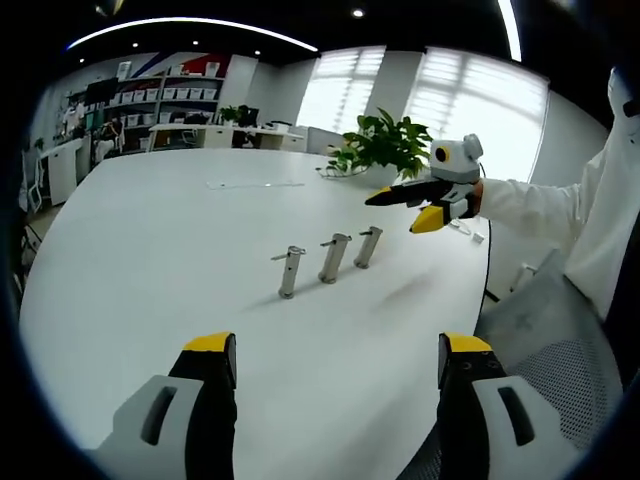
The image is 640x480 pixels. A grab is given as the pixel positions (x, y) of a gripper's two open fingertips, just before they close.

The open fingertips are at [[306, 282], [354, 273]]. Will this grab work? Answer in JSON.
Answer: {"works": false, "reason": "misses"}

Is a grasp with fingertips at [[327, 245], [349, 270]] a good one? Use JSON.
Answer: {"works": true}

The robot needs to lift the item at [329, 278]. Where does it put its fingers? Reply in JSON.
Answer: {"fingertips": [[321, 254], [345, 263]]}

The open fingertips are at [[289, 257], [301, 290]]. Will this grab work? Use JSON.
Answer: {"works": true}

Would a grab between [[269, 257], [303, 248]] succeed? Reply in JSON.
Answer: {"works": false, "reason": "misses"}

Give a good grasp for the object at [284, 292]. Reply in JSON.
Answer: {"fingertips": [[269, 264], [306, 283]]}

